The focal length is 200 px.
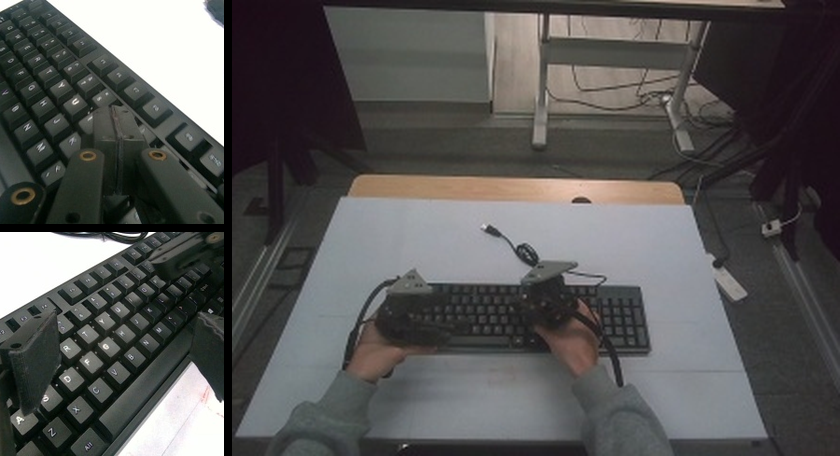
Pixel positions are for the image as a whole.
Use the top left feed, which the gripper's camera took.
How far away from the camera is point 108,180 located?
78mm

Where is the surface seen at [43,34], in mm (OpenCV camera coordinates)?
(-64, -72, 182)

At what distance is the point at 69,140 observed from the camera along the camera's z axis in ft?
0.42

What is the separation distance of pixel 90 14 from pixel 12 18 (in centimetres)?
8.4

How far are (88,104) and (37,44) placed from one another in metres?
0.08

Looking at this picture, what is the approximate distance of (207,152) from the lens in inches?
5.01

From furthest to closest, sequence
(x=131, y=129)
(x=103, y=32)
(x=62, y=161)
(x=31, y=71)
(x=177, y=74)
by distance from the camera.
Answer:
(x=103, y=32)
(x=177, y=74)
(x=31, y=71)
(x=62, y=161)
(x=131, y=129)

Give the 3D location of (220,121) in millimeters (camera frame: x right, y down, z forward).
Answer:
(83, 8, 165)

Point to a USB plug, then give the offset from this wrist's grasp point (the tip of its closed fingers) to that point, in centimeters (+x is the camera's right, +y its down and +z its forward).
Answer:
(218, 10), offset (11.5, -11.5, 11.5)

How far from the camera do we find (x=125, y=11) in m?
0.23

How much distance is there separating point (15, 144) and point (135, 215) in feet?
0.29

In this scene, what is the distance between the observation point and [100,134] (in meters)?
0.08

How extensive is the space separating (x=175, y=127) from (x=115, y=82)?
0.05 metres

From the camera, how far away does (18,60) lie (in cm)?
16.6

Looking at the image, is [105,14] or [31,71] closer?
[31,71]

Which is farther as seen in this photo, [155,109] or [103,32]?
[103,32]

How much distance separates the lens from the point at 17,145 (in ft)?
0.43

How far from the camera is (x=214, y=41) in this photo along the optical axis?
0.21 metres
